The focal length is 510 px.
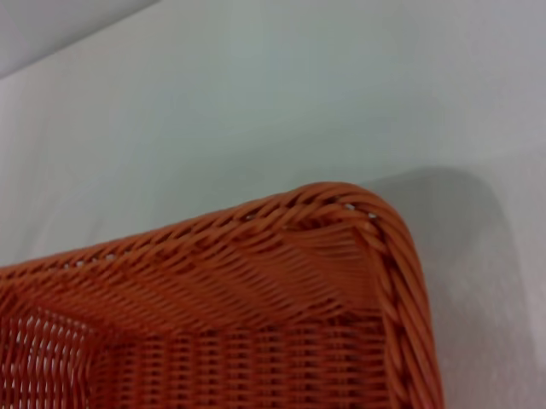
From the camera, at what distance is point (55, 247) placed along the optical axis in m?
0.415

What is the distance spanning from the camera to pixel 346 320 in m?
0.248

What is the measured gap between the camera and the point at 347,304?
24.3cm

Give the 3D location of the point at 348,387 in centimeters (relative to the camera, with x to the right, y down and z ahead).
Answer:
(3.2, 8.3, 23.7)

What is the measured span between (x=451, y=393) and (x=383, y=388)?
0.029 metres

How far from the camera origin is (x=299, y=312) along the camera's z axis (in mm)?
256

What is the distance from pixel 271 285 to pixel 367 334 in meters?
0.050

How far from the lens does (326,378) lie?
24.3 centimetres

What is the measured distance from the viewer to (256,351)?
0.878 ft

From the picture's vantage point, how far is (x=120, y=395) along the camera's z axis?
1.017 ft

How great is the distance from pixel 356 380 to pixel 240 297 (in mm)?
66

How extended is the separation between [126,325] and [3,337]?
0.069m

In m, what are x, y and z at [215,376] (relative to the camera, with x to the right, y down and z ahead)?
(-0.034, 0.091, 0.277)

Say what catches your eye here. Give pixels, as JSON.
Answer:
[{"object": "orange basket", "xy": [256, 281]}]

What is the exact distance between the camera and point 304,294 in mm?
242
